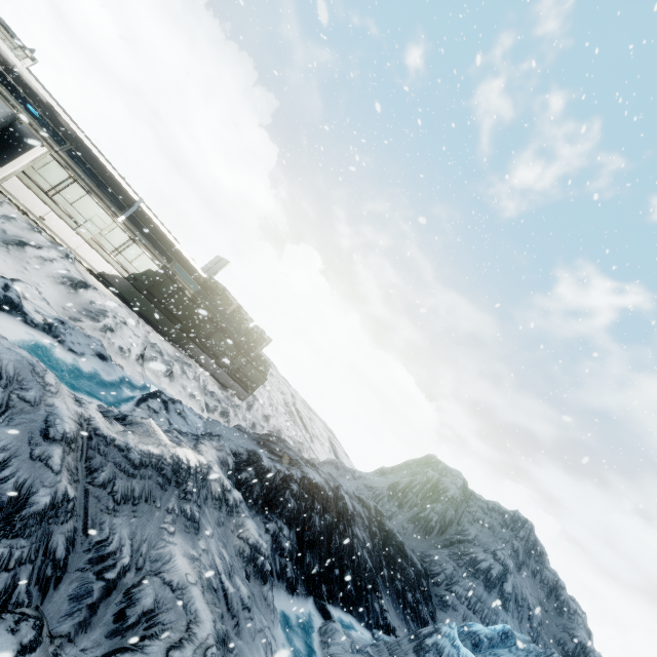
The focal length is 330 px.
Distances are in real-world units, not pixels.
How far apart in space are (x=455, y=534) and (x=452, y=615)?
8.11 metres

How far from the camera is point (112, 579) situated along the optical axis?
15.3 ft

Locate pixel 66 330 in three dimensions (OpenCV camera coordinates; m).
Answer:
(-8.93, 0.05, 11.18)

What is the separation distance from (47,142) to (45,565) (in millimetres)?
18807

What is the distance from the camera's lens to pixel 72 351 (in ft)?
35.7

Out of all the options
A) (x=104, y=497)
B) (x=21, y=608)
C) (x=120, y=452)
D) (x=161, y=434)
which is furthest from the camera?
(x=161, y=434)

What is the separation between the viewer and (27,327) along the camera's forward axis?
9.77m

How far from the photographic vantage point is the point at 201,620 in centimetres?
527

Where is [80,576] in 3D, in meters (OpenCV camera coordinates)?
(-3.41, 3.41, 4.52)

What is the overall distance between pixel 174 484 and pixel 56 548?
8.64ft

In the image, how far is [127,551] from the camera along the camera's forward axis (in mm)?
5184

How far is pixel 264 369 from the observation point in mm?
26016

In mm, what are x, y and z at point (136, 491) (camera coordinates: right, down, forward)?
(-3502, 2960, 5977)

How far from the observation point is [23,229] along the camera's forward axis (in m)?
13.7

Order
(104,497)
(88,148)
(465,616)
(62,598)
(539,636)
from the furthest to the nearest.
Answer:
1. (539,636)
2. (465,616)
3. (88,148)
4. (104,497)
5. (62,598)

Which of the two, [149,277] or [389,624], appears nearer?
[389,624]

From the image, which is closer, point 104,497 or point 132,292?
point 104,497

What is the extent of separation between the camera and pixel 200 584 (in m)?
5.91

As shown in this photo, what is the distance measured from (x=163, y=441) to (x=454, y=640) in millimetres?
10450

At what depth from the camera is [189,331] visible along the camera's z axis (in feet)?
69.9

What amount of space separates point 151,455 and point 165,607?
2.56 metres

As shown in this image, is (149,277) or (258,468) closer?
(258,468)

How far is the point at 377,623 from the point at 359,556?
8.20 ft
